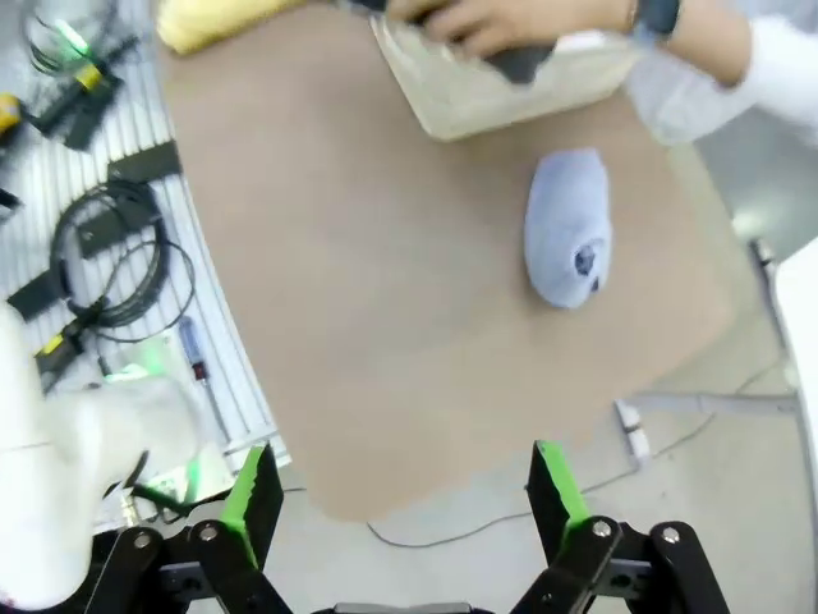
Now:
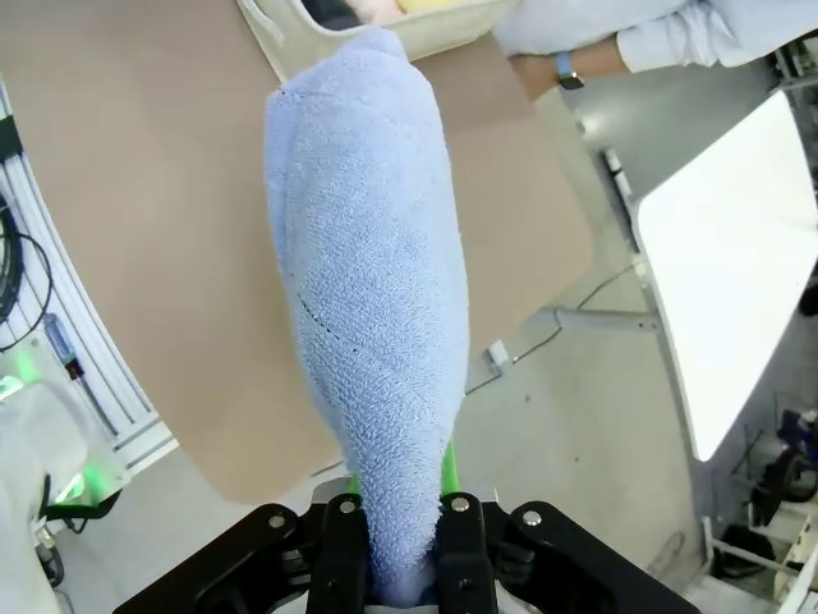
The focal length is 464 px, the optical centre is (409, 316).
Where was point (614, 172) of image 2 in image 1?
[764, 261]
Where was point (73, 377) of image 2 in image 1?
[198, 378]
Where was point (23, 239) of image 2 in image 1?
[172, 248]
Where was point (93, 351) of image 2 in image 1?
[223, 358]
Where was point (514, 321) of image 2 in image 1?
[645, 376]
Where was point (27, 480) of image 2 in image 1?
[125, 448]
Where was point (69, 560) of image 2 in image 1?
hidden
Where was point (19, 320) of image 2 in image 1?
[156, 318]
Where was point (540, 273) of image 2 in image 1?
[674, 328]
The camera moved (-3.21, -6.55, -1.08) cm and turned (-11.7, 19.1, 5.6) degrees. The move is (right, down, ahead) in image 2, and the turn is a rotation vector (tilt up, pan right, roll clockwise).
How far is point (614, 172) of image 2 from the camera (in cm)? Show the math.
Same point in image 1: (764, 261)
Lens distortion: too large to triangulate
Depth by eye ≈ 185.2 cm
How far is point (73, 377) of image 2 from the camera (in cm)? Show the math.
Same point in image 1: (198, 378)
Lens distortion: too large to triangulate
Depth by eye ≈ 47.7 cm
